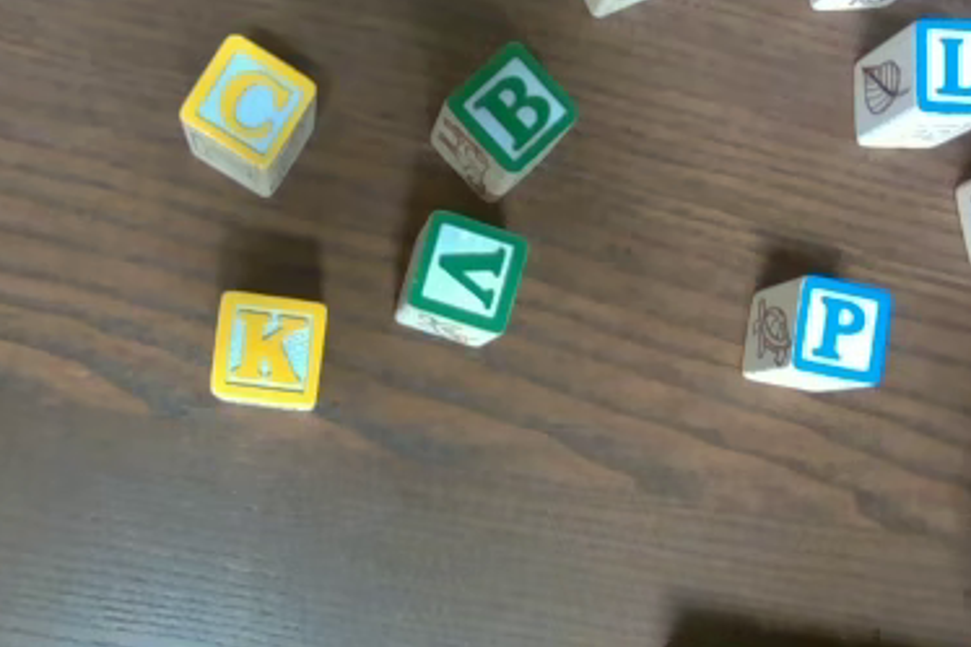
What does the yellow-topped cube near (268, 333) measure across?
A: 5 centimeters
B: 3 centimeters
B

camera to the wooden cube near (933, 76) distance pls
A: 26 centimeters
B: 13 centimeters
A

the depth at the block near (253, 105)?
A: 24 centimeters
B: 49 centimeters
A

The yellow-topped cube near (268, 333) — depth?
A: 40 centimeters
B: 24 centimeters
B

